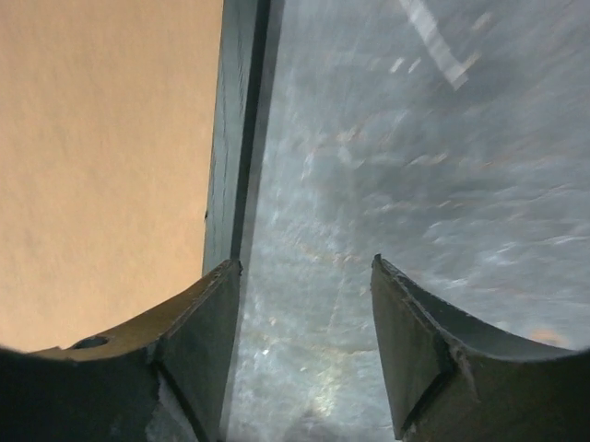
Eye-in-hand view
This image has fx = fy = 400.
<question>Distance, the point at (324, 141) to the point at (400, 91), in cm? A rough figure will do. Say it as you would aloud.</question>
<answer>Four centimetres.</answer>
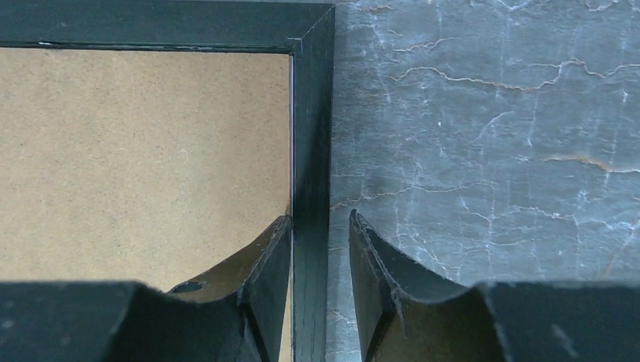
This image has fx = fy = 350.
<question>Distance, the point at (326, 37) to the point at (638, 88), in cm? A rough figure will do. Say it as you would aloud.</question>
<answer>Fourteen centimetres.</answer>
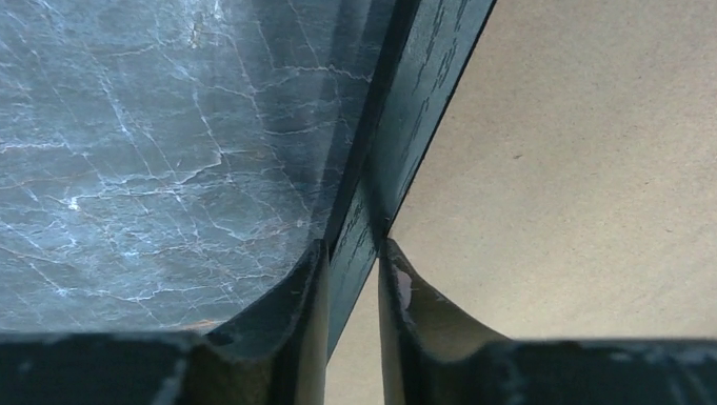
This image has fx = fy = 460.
<question>Distance, the point at (106, 230) to the point at (85, 161), in cm? A rough figure will do. Say it as you would aloud.</question>
<answer>Three centimetres.</answer>
